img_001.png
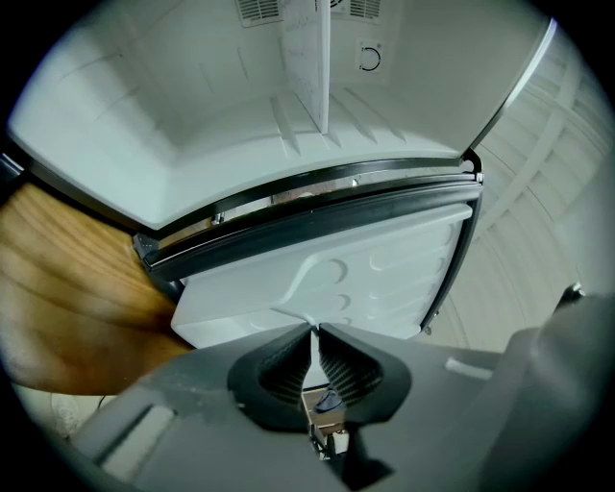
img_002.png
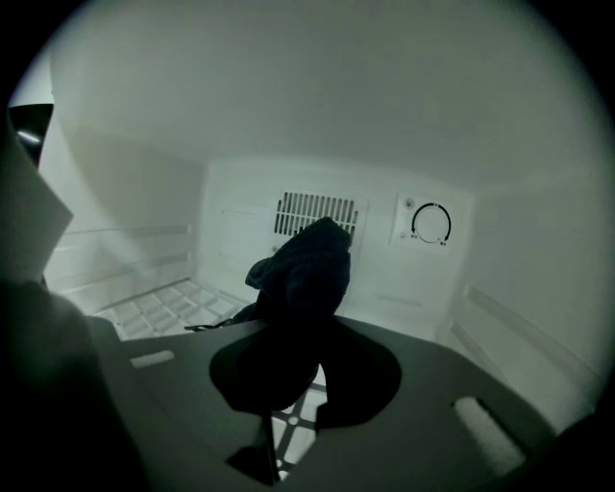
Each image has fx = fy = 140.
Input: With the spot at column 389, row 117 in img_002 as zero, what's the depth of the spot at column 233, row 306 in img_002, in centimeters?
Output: Approximately 9.9 centimeters
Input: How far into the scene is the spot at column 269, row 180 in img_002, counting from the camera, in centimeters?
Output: Approximately 15.3 centimeters
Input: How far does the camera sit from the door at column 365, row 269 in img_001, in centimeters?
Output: Approximately 17.5 centimeters
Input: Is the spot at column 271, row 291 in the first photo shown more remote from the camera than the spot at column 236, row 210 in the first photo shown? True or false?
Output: False
